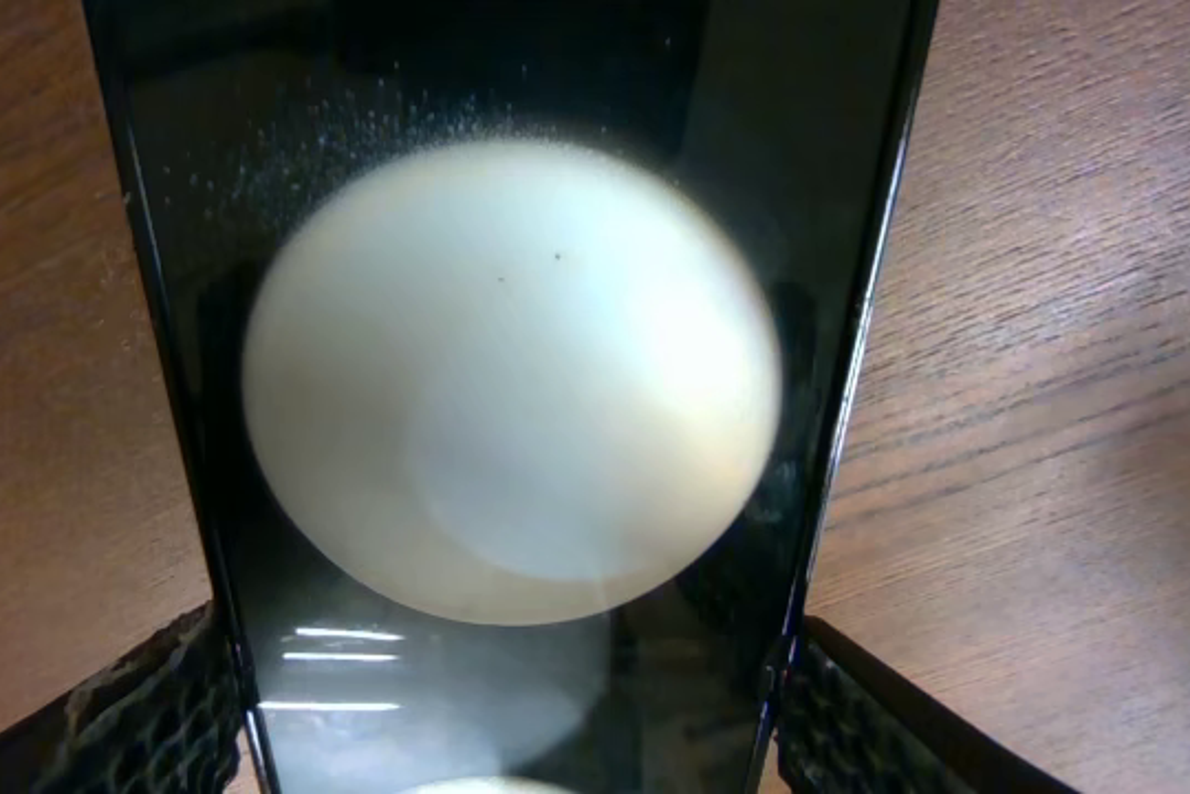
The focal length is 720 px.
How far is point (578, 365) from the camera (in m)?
0.072
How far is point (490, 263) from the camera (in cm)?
6.8
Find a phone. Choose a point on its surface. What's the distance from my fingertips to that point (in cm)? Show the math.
Where the fingertips would meet: at (516, 651), depth ≈ 9.5 cm
Phone: at (745, 95), depth ≈ 6.4 cm
Forward = object depth - fingertip depth = 6.4 - 9.5 = -3.1 cm
Right of the fingertips ≈ 2.1 cm
Down from the fingertips ≈ -6.1 cm
Straight-line distance = sqrt(forward^2 + right^2 + down^2) = sqrt((-3.1)^2 + 2.1^2 + (-6.1)^2) = 7.2 cm
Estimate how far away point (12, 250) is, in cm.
17.2
